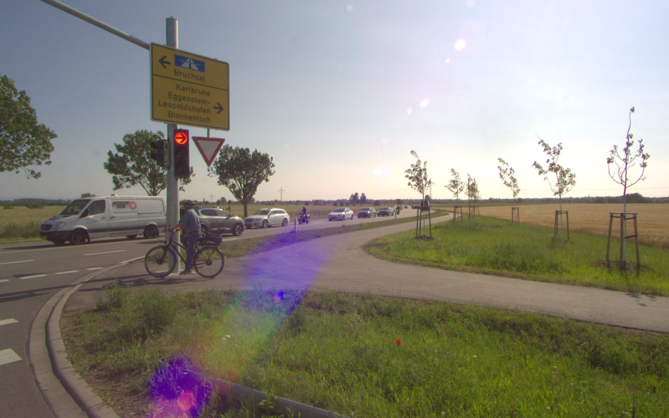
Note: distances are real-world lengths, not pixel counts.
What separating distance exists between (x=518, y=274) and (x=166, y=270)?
921 centimetres

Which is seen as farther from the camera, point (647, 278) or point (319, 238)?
point (319, 238)

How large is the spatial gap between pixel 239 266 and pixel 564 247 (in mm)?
15745

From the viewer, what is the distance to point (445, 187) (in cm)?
3370

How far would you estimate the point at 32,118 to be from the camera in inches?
1125

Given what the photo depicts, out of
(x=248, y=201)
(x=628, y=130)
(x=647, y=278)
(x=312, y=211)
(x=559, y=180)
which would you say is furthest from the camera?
(x=312, y=211)

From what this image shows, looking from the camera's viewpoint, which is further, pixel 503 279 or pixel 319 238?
pixel 319 238

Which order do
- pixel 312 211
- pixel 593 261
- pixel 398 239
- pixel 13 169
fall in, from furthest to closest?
1. pixel 312 211
2. pixel 13 169
3. pixel 398 239
4. pixel 593 261

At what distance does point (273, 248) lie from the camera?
52.9 ft

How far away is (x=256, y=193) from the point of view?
2067 inches

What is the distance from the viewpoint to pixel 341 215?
43.2 meters

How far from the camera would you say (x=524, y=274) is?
33.7 feet

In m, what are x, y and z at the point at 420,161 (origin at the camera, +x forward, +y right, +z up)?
(21.50, 4.92, 2.60)

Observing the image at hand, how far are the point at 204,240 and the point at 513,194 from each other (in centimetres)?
3477

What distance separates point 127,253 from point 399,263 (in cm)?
944

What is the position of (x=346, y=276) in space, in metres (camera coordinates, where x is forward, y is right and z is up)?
(9.67, 0.32, -1.67)

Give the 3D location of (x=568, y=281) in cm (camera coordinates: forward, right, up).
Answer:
(969, 598, -177)

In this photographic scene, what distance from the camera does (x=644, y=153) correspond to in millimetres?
12116

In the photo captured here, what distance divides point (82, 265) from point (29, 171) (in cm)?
2513

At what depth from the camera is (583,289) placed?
8856 millimetres

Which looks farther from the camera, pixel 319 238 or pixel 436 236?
pixel 436 236

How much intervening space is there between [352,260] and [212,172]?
38.7m

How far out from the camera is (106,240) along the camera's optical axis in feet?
61.9
